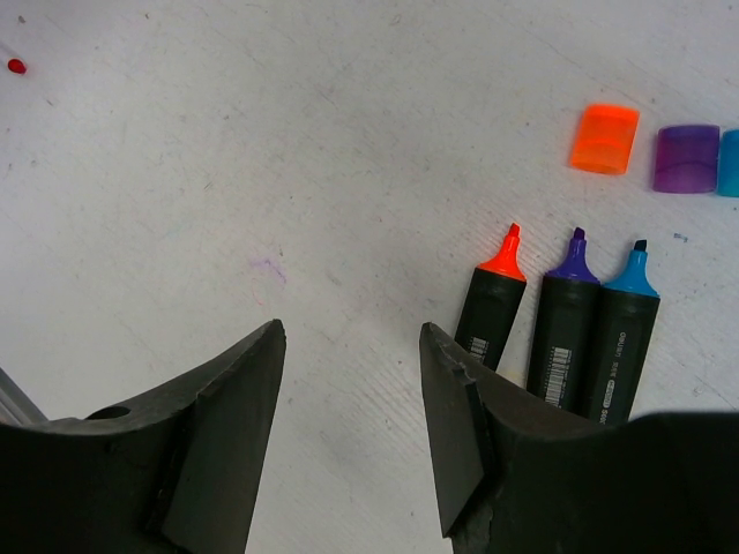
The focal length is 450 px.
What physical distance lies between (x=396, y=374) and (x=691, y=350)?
151mm

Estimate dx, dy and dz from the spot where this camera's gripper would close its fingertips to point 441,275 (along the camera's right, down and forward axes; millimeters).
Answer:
(47, -21, 105)

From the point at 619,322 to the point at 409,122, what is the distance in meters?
0.15

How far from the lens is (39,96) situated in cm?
32.0

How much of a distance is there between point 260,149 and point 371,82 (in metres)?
0.08

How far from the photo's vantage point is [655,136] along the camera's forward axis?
0.753 ft

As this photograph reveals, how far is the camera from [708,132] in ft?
0.70

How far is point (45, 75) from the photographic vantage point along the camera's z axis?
1.047 ft

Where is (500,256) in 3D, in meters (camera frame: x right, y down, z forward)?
(0.068, -0.014, 0.236)

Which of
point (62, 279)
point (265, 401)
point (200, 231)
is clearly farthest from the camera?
point (62, 279)

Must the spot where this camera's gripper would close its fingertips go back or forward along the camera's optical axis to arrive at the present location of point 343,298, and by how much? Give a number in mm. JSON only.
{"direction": "forward", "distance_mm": 118}

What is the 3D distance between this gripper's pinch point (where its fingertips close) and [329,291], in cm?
12.2

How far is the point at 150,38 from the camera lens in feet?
0.98

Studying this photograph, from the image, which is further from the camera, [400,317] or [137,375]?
[137,375]

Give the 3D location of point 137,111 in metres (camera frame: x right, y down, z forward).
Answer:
(-0.156, -0.116, 0.301)

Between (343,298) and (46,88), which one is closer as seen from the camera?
(343,298)

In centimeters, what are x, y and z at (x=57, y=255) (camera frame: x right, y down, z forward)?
(-22.1, -2.0, 31.6)

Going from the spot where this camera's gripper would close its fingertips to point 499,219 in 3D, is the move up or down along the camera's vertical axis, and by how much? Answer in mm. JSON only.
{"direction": "up", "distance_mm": 52}

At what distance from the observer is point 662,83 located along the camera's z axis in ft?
0.75

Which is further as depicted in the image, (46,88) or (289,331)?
(46,88)

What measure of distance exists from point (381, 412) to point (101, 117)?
0.897 feet

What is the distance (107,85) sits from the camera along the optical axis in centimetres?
30.7

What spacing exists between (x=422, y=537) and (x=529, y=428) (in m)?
0.22

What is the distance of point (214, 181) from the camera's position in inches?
11.31

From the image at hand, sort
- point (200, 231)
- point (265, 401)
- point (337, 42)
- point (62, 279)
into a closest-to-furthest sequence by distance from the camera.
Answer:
point (265, 401) → point (337, 42) → point (200, 231) → point (62, 279)

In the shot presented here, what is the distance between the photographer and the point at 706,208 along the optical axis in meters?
0.22

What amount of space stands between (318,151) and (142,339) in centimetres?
16.9
